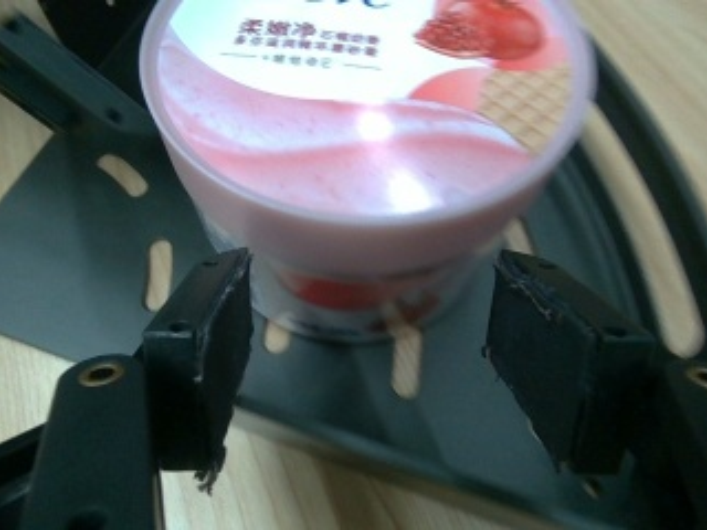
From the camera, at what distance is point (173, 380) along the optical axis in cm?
6.7

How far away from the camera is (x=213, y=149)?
8.9 centimetres

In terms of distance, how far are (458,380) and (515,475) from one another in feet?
0.093

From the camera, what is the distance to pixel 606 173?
0.553 ft

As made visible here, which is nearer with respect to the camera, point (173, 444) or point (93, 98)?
point (173, 444)

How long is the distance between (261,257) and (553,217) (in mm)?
117

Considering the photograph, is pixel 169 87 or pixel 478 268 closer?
pixel 169 87

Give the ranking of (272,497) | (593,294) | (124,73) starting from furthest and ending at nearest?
(124,73)
(272,497)
(593,294)

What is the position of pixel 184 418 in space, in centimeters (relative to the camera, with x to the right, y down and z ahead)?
(-2.5, 2.3, 6.9)

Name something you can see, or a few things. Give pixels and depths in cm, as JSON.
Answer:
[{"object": "dark slotted tray", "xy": [32, 274], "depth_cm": 14.8}]

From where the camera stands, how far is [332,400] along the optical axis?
13.6 cm

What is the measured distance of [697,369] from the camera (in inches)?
2.75

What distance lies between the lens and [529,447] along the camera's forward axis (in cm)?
13.4

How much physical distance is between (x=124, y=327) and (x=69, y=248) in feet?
0.120

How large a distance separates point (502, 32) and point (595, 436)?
0.272ft

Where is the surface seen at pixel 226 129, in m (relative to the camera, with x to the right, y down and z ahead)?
(-0.025, -0.026, 0.091)

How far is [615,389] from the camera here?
7.3 cm

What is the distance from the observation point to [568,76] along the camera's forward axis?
0.102 metres
